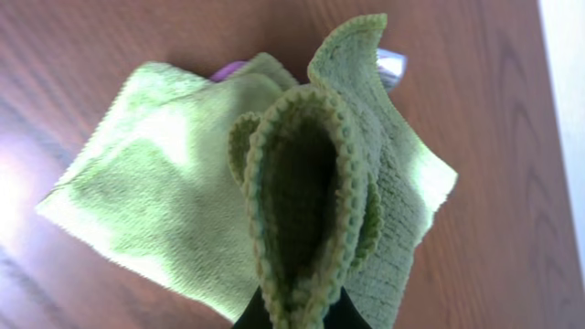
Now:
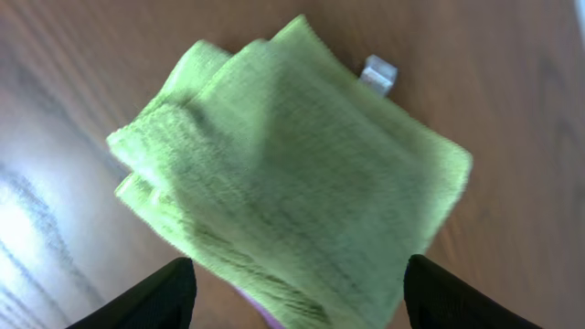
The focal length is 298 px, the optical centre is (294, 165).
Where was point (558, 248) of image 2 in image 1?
[511, 224]
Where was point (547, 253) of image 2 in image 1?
[501, 229]
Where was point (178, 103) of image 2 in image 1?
moved
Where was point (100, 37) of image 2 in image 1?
out of view
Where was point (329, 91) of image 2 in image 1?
moved
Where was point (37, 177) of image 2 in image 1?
out of view
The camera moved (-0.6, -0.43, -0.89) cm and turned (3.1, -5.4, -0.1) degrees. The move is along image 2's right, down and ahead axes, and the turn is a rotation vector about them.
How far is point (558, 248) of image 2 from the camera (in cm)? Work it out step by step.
In image 1: (511, 224)
Lens distortion: small
Corrected for the turn = (511, 224) rotated by (-3.1, 5.4, 0.1) degrees = (560, 247)
Disparity in x = 560 - 558 = 2 px, too small to triangulate
Estimated depth: about 40.4 cm
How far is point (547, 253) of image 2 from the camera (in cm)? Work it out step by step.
In image 1: (501, 229)
Lens distortion: small
Corrected for the turn = (501, 229) rotated by (-3.1, 5.4, 0.1) degrees = (549, 252)
Disparity in x = 549 - 547 = 2 px, too small to triangulate
Estimated depth: about 39.4 cm
